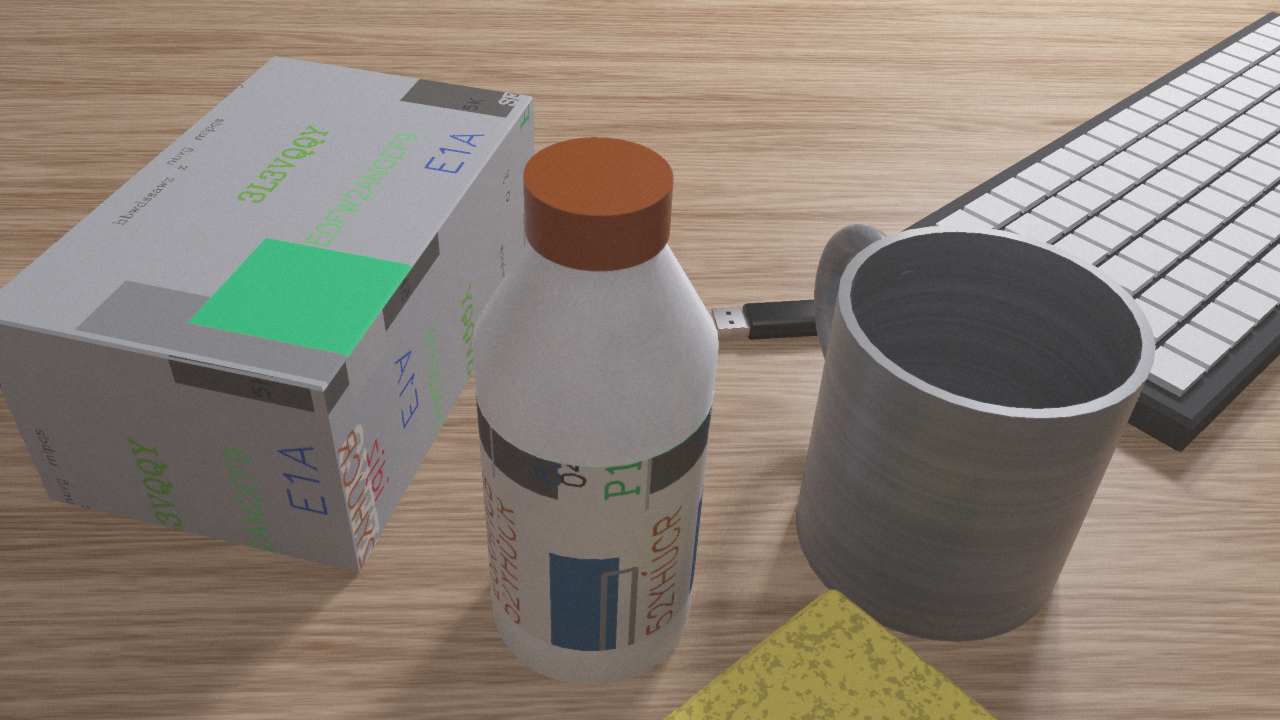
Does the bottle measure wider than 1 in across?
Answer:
Yes
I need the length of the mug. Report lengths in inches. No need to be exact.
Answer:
4
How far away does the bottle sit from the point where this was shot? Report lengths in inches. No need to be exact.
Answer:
9
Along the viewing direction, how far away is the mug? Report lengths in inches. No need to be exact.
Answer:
10
